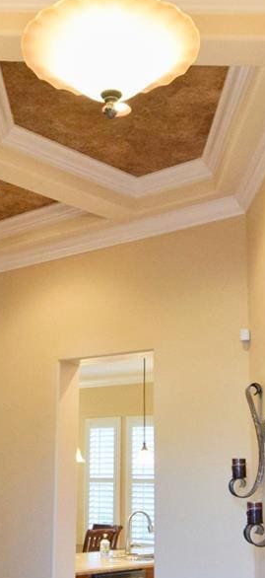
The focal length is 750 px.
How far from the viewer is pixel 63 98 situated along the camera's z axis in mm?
3791

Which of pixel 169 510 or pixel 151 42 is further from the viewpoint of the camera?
pixel 169 510

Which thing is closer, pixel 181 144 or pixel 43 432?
pixel 181 144

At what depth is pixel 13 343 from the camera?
219 inches

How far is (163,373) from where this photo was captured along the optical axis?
15.3 ft

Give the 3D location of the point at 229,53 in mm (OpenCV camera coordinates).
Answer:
(388, -947, 3053)

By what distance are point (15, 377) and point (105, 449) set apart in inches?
211

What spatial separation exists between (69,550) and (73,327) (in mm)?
1530

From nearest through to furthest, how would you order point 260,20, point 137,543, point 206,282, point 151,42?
point 151,42
point 260,20
point 206,282
point 137,543

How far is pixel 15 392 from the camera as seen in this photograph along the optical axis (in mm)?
5484

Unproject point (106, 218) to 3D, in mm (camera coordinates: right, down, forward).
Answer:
(-173, -473, 5060)

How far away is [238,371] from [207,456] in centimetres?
53

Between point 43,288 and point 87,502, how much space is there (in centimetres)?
589

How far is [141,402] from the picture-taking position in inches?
412

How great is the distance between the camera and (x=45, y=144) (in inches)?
168

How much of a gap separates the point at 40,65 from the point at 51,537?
12.3 feet

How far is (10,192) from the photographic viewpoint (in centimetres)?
502

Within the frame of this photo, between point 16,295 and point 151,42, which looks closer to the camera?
point 151,42

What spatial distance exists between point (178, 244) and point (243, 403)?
3.71 ft

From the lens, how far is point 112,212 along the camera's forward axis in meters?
4.89

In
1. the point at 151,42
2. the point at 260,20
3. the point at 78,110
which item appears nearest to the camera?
the point at 151,42

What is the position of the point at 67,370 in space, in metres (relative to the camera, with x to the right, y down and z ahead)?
(-0.46, 0.58, 5.33)

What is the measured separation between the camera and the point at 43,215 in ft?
17.6
